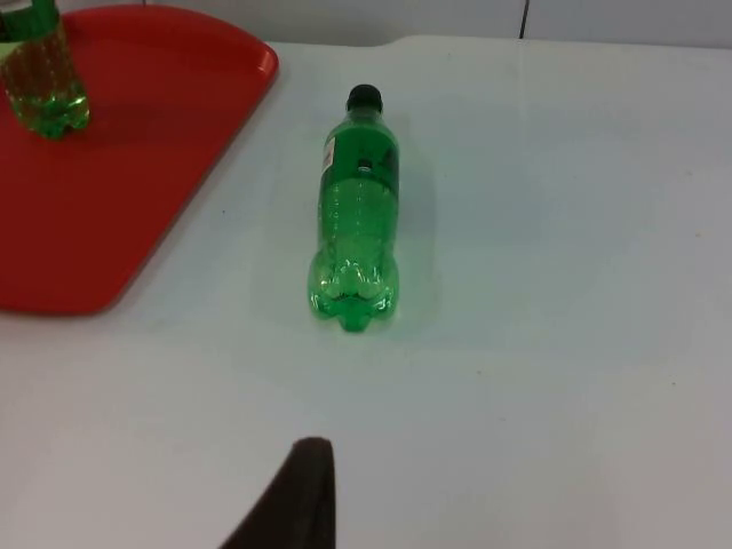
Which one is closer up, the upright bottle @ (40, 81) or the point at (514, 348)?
The nearer one is the point at (514, 348).
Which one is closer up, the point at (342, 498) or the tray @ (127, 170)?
The nearer one is the point at (342, 498).
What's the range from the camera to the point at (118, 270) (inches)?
20.4 in, roughly.
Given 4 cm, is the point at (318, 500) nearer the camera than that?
No
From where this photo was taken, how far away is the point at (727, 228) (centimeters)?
Close to 54.4 cm.
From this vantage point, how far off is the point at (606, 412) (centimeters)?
Its depth is about 44.1 cm.
